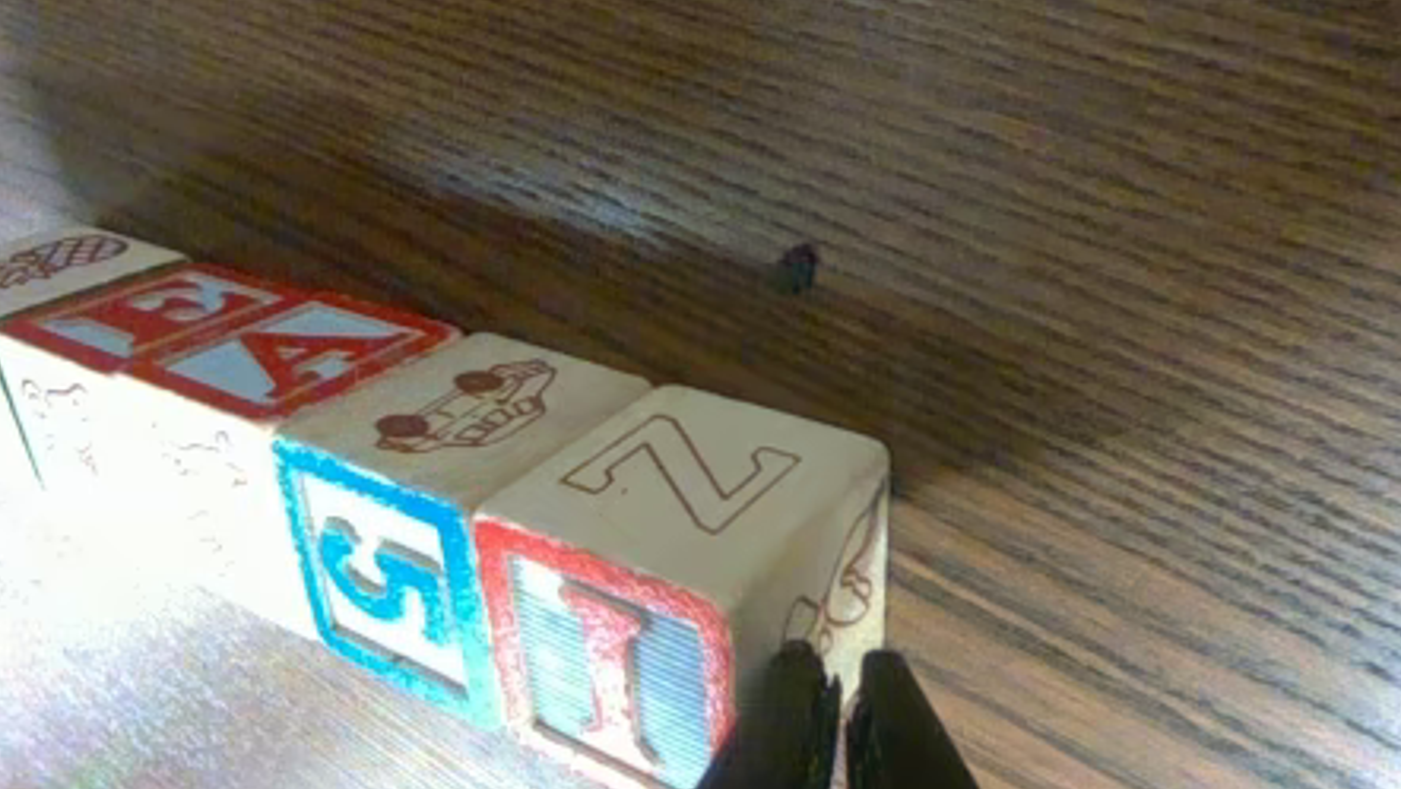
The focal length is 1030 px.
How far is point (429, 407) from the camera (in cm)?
11.3
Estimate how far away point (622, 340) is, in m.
0.122
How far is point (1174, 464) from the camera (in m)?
0.093
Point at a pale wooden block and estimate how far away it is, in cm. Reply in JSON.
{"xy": [416, 442], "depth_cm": 10.6}
